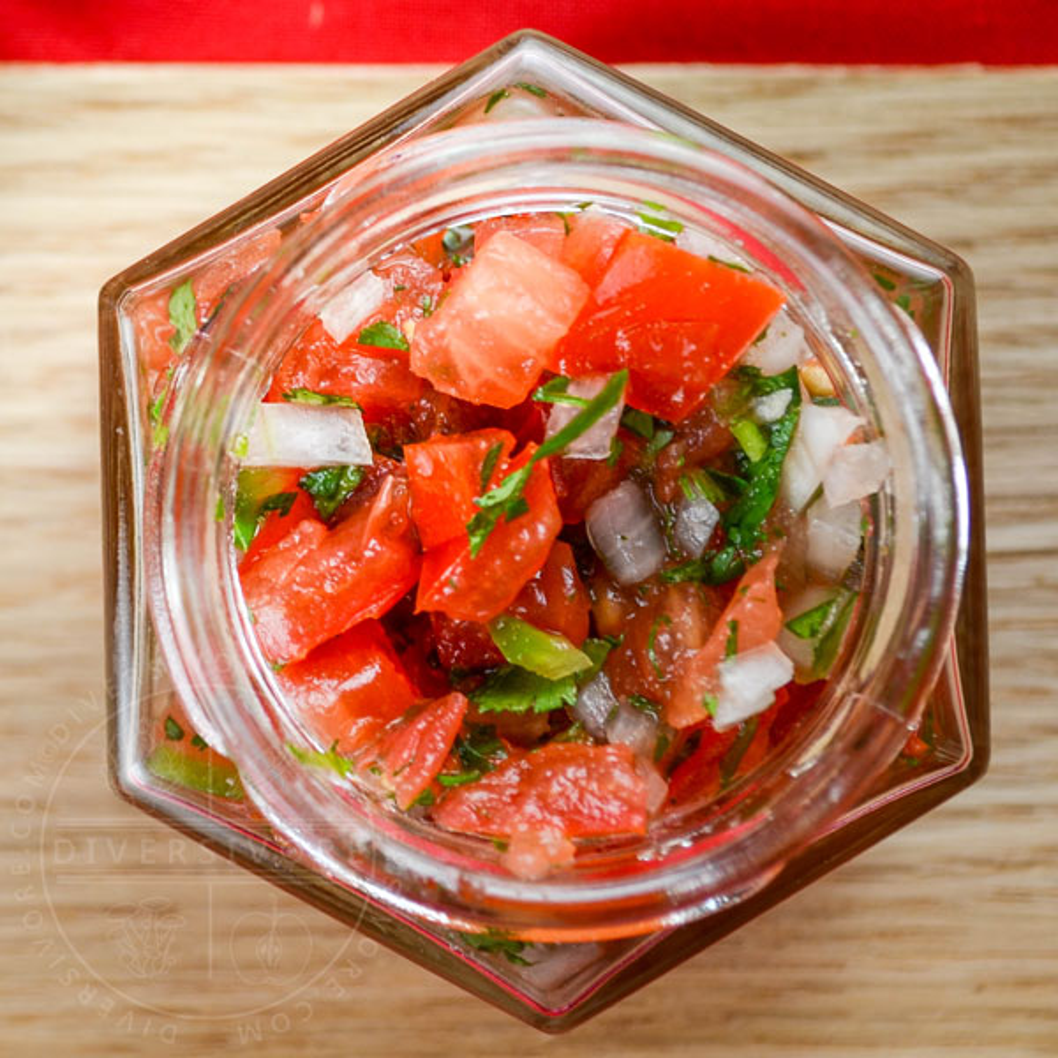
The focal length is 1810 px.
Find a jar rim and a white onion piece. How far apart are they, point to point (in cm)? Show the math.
Jar rim: at (253, 690), depth ≈ 13.5 cm
White onion piece: at (307, 438), depth ≈ 13.5 cm
Offset across the image ≈ 1.9 cm
Depth offset = 13.5 - 13.5 = 0.0 cm
Distance = sqrt(offset across the image^2 + depth offset^2) = sqrt(1.9^2 + 0.0^2) = 1.9 cm
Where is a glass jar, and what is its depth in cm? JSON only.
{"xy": [214, 626], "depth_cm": 13.5}
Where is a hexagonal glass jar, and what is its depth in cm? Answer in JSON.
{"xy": [376, 901], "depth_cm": 14.1}
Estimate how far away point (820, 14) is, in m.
0.183
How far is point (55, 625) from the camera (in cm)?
17.8
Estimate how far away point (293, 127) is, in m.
0.178
